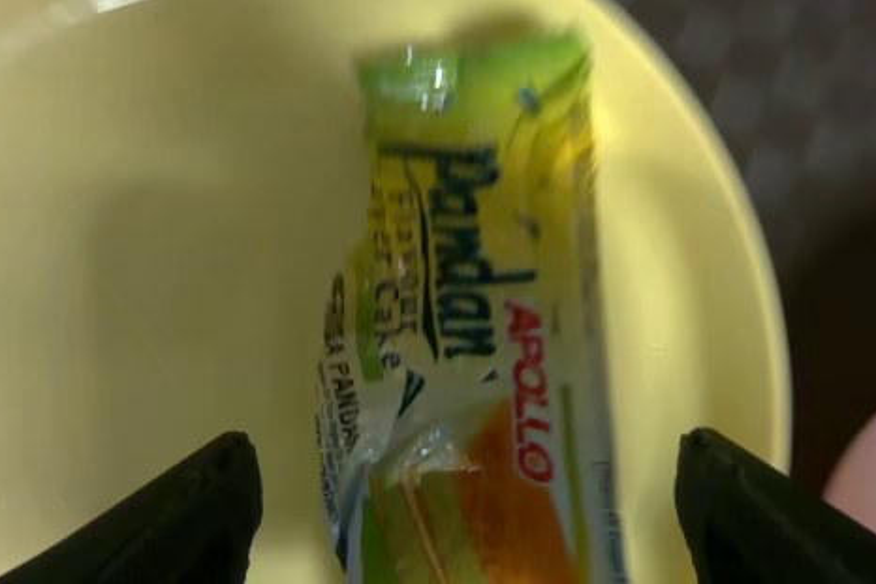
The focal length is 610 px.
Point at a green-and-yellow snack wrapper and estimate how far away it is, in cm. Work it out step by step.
Pixel: (459, 359)
Endpoints: (326, 323), (598, 305)
Apparent size = √((598 - 326)² + (323 - 305)²) = 273 px
Physical size ≈ 4.8 cm
Depth = focal length × physical size / apparent size = 610 × 4.8 / 273 = 10.7 cm
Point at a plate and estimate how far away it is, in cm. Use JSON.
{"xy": [104, 246], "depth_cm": 11.8}
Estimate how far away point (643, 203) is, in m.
0.12
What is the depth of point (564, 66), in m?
0.11
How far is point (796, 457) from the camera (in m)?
0.13
